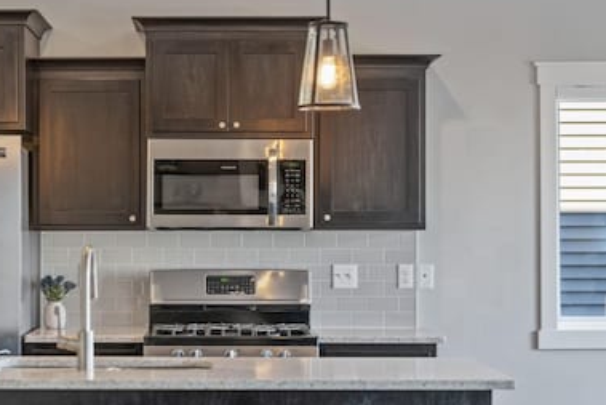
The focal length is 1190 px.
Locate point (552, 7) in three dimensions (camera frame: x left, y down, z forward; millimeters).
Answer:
(-1235, -968, 5997)

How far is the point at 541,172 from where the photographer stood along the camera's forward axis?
5.98m

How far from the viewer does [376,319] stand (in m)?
5.91

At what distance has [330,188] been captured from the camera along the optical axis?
5624mm

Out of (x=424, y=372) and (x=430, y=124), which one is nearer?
(x=424, y=372)

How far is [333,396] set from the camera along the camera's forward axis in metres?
3.64

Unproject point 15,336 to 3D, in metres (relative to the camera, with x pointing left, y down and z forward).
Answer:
(1.28, 0.60, 5.24)

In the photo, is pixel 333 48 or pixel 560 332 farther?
pixel 560 332

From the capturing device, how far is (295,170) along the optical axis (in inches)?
218

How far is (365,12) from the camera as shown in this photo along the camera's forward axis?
234 inches

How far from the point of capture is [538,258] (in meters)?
5.99

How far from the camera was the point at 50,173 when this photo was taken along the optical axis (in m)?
5.57

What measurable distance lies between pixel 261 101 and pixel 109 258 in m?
1.12

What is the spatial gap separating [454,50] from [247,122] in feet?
3.82

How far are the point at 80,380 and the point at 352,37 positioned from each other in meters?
2.90

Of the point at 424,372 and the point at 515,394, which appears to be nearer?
the point at 424,372

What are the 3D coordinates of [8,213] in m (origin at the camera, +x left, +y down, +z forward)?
(1.31, 0.05, 5.22)

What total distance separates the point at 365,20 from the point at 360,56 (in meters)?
0.44

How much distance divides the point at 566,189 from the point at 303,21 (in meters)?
1.63

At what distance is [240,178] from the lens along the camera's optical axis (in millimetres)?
5565

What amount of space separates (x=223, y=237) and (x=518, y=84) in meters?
1.65
